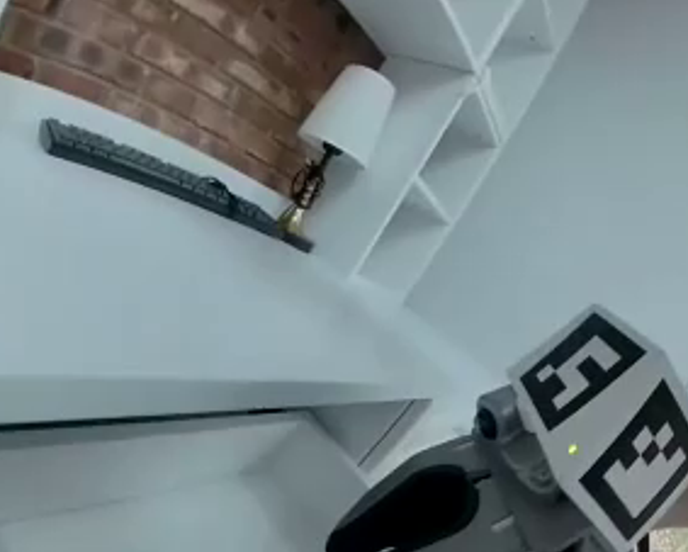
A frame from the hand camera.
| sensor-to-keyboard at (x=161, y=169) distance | 53 centimetres |
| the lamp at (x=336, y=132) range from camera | 73 centimetres |
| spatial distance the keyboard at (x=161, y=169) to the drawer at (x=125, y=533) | 51 centimetres |
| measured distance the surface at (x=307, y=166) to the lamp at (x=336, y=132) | 10 centimetres |
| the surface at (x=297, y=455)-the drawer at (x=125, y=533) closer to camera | The drawer at (x=125, y=533) |
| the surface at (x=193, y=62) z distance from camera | 65 centimetres |
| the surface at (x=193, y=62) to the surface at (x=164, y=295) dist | 67 centimetres |
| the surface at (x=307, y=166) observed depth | 80 centimetres |
